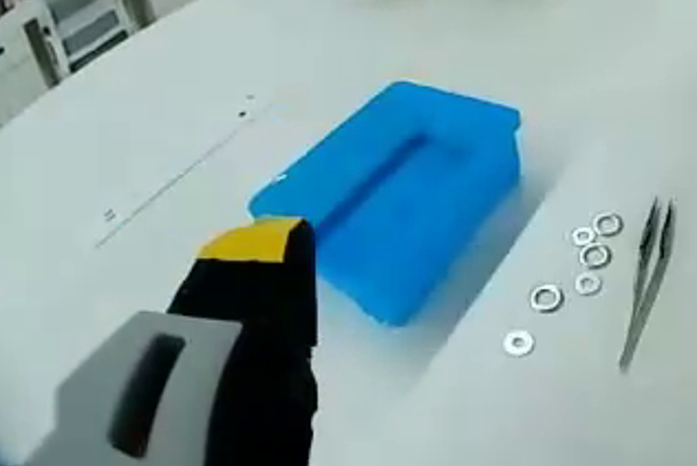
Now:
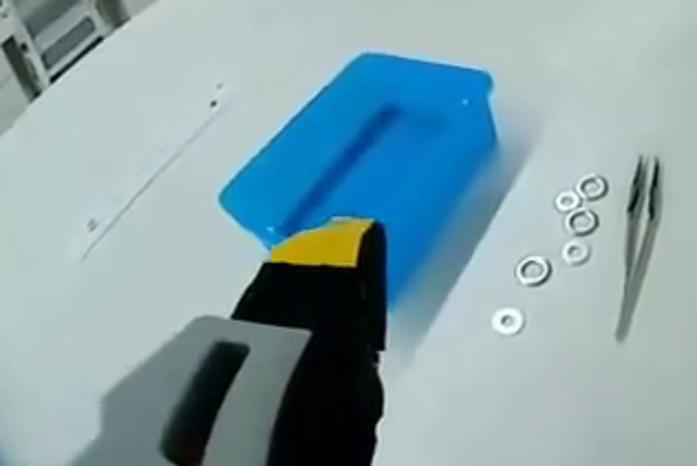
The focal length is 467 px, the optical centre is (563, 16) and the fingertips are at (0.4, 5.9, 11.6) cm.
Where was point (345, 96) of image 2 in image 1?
[377, 120]
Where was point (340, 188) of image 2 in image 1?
[365, 206]
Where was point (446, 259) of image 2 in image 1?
[464, 282]
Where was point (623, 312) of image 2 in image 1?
[628, 342]
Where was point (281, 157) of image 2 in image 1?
[312, 172]
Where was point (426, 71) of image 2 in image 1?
[458, 103]
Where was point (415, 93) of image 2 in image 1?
[446, 123]
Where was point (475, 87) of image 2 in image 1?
[503, 122]
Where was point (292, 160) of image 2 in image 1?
[322, 175]
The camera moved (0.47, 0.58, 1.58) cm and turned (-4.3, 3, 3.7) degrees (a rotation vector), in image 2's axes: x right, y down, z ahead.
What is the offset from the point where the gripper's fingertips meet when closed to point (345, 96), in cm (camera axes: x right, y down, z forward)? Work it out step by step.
Same point in image 1: (377, 120)
Lens distortion: too large to triangulate
Depth ≈ 31.5 cm
Right of the camera ≈ -16.1 cm
Down from the camera ≈ 5.9 cm
Offset = (right, down, depth) − fingertips = (-16.1, 5.9, 31.5) − (0.4, 5.9, 11.6) = (-16.5, 0.0, 19.9) cm
Between the fingers? no
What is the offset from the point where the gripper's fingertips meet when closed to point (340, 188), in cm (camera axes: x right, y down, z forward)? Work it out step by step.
Same point in image 1: (365, 206)
Lens distortion: too large to triangulate
Depth ≈ 28.2 cm
Right of the camera ≈ -15.5 cm
Down from the camera ≈ 12.0 cm
Offset = (right, down, depth) − fingertips = (-15.5, 12.0, 28.2) − (0.4, 5.9, 11.6) = (-15.9, 6.1, 16.6) cm
Between the fingers? no
